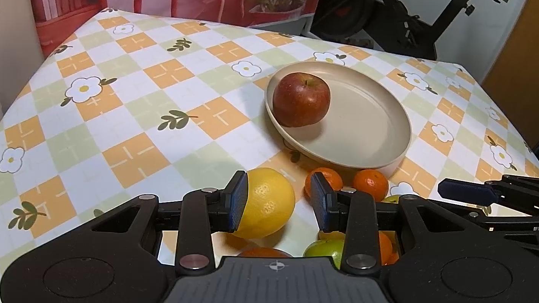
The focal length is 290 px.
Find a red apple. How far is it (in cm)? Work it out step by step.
Position in the image: (301, 96)
Endpoints: (272, 99), (330, 99)
Size in the image = 330 - 272 = 58 px
True size ~ 6.4 cm
Depth = focal length * true size / size in the image = 290 * 6.4 / 58 = 32.0 cm
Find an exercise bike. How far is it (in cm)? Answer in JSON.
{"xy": [347, 7], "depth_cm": 136.1}
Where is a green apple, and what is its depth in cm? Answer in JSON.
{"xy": [322, 247], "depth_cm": 19.3}
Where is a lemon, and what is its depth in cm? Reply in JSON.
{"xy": [271, 201], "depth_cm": 20.8}
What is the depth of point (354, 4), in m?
1.32
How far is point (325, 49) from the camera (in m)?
0.52
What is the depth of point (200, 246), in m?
0.07
